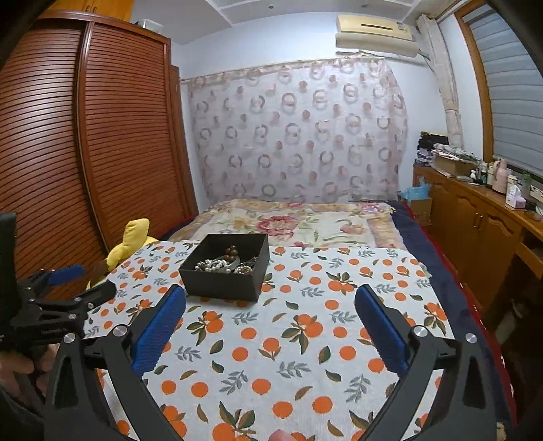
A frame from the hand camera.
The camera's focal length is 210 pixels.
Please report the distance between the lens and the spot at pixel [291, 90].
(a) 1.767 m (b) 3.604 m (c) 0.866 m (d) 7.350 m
(a) 1.767 m
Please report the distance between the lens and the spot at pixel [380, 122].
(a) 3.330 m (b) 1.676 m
(b) 1.676 m
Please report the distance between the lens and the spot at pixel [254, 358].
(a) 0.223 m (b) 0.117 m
(a) 0.223 m
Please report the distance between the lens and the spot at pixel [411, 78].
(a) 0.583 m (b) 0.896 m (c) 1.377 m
(c) 1.377 m
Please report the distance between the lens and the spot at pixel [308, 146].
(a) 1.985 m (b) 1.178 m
(a) 1.985 m
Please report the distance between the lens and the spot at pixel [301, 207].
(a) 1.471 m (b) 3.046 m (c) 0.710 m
(a) 1.471 m
